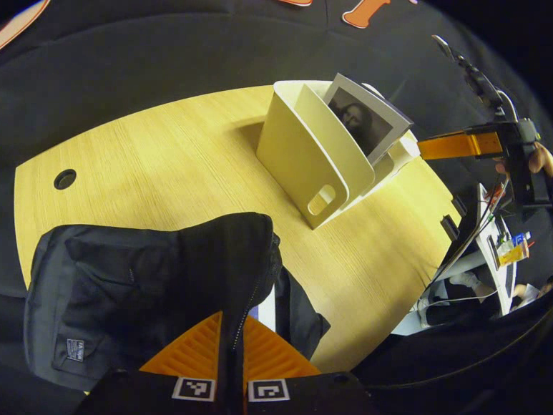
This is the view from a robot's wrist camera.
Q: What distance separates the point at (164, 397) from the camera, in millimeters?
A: 42mm
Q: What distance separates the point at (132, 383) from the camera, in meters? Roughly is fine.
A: 0.04m
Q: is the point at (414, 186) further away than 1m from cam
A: No
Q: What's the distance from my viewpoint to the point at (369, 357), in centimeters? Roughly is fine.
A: 33cm
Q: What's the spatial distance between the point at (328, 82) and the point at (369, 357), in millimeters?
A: 632mm
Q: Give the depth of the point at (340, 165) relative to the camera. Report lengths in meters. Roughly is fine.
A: 0.43m
